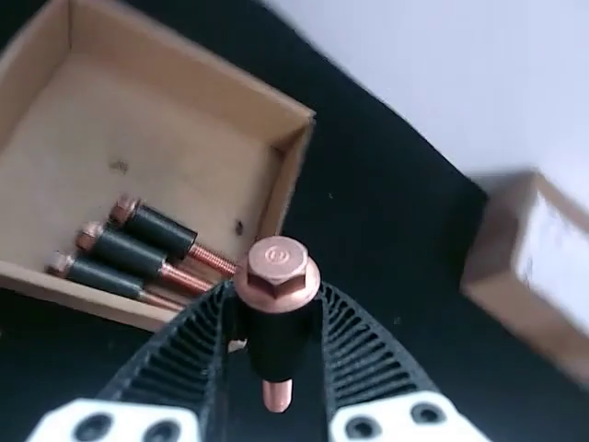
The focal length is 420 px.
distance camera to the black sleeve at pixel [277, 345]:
121 millimeters
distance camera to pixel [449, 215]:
370 millimeters
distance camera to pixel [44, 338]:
212 millimeters
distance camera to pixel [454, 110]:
346 millimeters
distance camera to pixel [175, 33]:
328 millimeters
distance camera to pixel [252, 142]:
310 millimeters
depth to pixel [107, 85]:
279 millimeters
